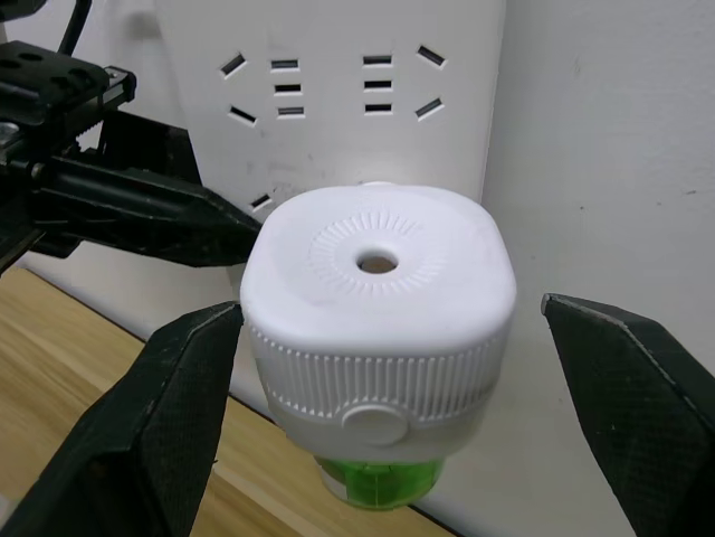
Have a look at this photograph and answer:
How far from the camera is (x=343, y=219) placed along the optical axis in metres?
0.11

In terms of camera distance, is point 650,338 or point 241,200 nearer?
point 650,338

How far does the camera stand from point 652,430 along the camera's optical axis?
0.07 m

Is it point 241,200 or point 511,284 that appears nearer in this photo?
point 511,284

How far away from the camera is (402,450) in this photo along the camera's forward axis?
9.3 centimetres

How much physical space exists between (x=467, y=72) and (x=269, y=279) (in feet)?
0.25

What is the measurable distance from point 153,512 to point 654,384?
3.02 inches

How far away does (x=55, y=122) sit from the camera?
0.13 m

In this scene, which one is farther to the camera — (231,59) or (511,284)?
(231,59)

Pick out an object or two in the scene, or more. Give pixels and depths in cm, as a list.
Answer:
- heater (379, 314): 8.4 cm

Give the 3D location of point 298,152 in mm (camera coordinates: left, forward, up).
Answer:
(18, 135, 35)

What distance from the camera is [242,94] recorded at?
12.7 cm

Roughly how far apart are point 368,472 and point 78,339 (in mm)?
424

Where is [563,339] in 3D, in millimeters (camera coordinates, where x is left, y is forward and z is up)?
(-44, 93, -16)

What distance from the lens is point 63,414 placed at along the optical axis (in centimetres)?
36.9

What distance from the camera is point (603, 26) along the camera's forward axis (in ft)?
0.47

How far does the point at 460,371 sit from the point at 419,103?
0.251 feet

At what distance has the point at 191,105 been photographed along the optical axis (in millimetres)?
130
